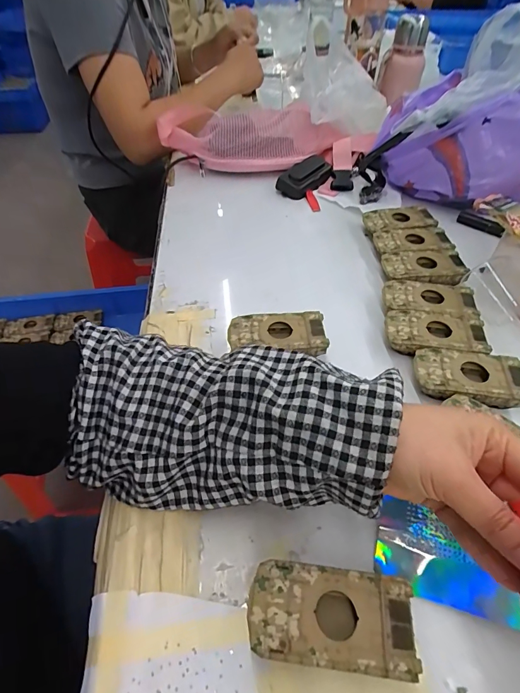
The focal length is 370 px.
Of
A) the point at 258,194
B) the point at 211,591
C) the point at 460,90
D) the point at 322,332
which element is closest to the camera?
the point at 211,591

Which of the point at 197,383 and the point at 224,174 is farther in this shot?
the point at 224,174

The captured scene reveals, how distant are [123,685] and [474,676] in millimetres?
208

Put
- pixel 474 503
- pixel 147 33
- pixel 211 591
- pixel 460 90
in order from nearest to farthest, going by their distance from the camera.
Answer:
1. pixel 474 503
2. pixel 211 591
3. pixel 460 90
4. pixel 147 33

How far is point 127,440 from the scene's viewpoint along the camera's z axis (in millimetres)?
249

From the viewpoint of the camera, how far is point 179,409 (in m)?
0.247

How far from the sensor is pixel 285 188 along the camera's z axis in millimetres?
605

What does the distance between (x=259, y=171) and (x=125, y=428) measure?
53.9 centimetres

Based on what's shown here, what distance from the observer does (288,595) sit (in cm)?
22.8

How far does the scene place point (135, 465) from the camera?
248 millimetres

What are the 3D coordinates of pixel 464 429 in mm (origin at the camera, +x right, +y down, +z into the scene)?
(119, 48, 216)

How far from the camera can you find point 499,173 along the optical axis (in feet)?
1.711

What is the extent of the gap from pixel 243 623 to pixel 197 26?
4.913 ft

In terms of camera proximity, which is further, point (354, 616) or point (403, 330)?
point (403, 330)

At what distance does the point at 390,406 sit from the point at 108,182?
2.871 ft

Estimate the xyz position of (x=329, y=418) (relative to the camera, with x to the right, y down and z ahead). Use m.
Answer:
(0.041, 0.042, 0.217)

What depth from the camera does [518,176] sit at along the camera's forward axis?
1.699 ft

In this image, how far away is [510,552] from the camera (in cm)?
18.6

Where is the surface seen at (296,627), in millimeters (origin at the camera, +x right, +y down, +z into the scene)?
(21, 164, 217)

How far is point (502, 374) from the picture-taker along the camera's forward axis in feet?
1.123

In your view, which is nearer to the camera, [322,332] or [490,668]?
[490,668]

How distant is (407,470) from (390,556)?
9.1 centimetres

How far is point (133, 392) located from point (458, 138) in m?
0.542
